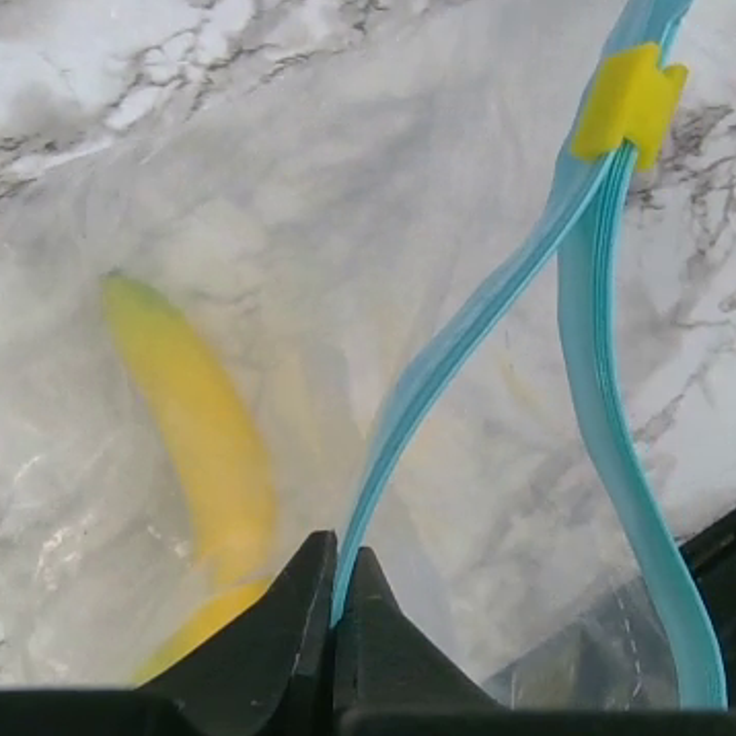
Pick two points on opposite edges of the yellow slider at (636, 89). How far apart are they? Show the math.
True size: about 1.3 cm
Edge pixels: (616, 147), (652, 44)
Size in the image = sqrt((652 - 616)^2 + (147 - 44)^2) = 109 px
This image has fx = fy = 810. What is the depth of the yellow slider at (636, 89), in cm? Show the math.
Depth = focal length * true size / size in the image = 810 * 1.3 / 109 = 9.7 cm
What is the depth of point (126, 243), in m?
0.316
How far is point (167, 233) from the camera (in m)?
0.321
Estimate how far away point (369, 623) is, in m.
0.100
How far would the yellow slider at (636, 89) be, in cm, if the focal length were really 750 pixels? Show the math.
Depth = focal length * true size / size in the image = 750 * 1.3 / 109 = 8.9 cm
